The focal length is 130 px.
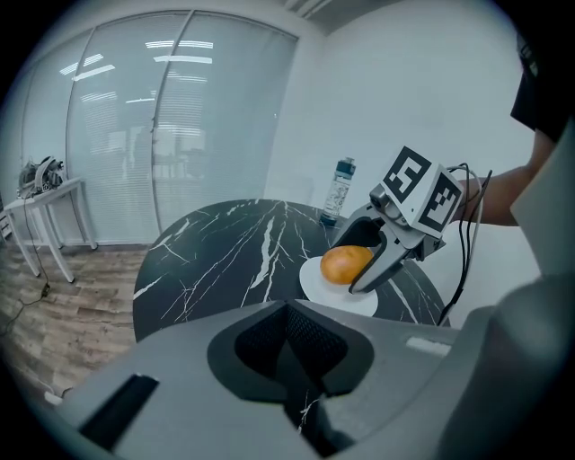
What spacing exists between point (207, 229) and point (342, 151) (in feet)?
3.087

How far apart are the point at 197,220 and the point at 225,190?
1058mm

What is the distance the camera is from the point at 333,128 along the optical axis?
84.7cm

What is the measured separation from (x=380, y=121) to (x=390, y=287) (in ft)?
2.824

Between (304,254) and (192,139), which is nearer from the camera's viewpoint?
(304,254)

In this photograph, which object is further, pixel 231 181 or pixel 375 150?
pixel 231 181

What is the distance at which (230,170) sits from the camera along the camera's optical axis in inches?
46.45

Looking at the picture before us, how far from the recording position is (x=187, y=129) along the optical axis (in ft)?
2.739

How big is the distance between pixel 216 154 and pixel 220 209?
97.4 centimetres

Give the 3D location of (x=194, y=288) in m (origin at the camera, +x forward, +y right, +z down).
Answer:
(0.168, -0.137, 0.086)

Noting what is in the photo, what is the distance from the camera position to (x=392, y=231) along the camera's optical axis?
148 mm

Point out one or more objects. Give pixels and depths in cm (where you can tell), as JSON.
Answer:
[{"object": "side table", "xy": [56, 195]}, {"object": "potato", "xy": [346, 265], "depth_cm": 17.5}, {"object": "bottle", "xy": [339, 191], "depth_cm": 48.5}, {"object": "plate", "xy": [332, 297], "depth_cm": 20.5}]

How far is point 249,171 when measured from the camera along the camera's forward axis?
1261mm

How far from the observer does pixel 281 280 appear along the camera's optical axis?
0.226 meters

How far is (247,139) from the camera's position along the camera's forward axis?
43.21 inches

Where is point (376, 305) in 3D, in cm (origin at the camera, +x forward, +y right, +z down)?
(19.5, 15.7, 13.3)

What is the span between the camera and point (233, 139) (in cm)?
104.6

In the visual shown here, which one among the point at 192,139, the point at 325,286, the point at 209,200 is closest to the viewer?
the point at 325,286
